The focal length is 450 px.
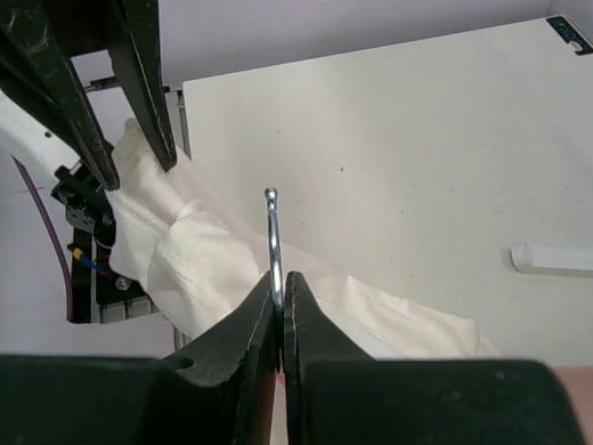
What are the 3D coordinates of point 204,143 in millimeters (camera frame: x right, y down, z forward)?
(-138, -119, 676)

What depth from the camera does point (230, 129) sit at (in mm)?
689

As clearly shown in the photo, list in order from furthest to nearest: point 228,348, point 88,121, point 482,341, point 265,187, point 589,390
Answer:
point 265,187
point 482,341
point 589,390
point 88,121
point 228,348

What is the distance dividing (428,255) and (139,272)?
0.405 m

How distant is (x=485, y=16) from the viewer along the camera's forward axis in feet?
2.683

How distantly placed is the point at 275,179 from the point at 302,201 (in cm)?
5.5

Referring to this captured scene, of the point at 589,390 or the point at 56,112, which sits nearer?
the point at 56,112

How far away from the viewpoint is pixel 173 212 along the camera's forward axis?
0.221 metres

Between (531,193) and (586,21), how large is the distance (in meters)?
0.398

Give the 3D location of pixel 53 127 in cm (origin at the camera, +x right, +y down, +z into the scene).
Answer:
(-11.7, -4.6, 21.7)

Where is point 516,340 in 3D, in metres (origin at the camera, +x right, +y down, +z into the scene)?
(0.244, 0.131, 0.487)

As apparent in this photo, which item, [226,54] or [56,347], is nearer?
[56,347]

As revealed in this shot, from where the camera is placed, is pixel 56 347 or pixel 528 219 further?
pixel 528 219

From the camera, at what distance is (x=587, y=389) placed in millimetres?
315

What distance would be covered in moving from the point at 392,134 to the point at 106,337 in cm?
47.5

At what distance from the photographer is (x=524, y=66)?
2.418ft

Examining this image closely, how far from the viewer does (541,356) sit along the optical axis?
476 millimetres

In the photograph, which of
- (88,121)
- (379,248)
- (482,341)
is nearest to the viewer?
(88,121)

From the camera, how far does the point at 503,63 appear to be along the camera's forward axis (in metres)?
0.743

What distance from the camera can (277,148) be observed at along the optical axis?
661mm

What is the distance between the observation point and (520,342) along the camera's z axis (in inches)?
19.12

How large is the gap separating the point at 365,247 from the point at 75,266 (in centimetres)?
36.2

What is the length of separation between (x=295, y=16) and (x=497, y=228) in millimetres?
466
